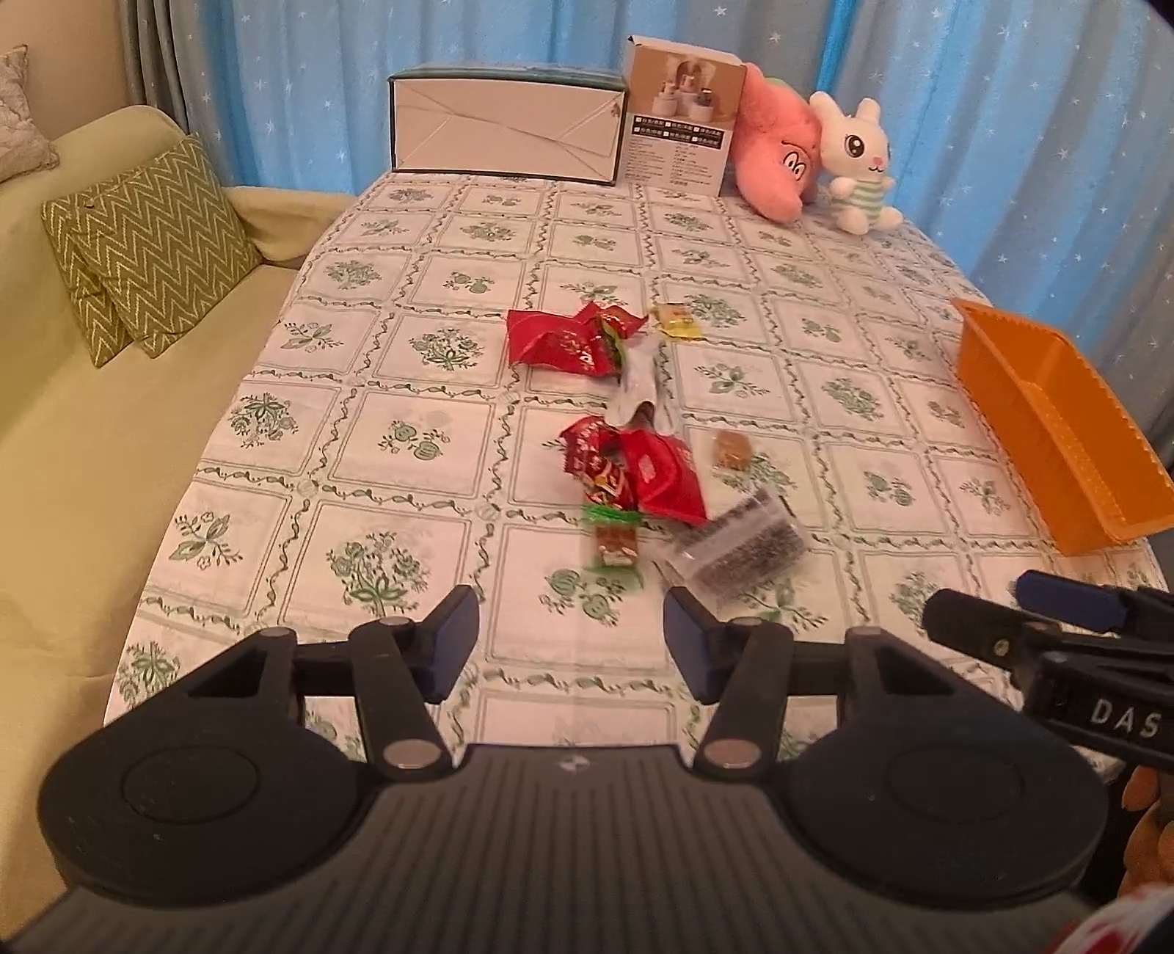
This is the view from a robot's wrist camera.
Can I get the width of the dark red snack wrapper at pixel x=658, y=461 (mm)? -> 34 millimetres or so.
How long is the dark red snack wrapper at pixel x=658, y=461, as best you can tell (mm)? -> 49 millimetres end to end.
Which of these two is further from the camera: the dark red snack wrapper at pixel x=658, y=461, the white rabbit plush at pixel x=853, y=147? -> I think the white rabbit plush.
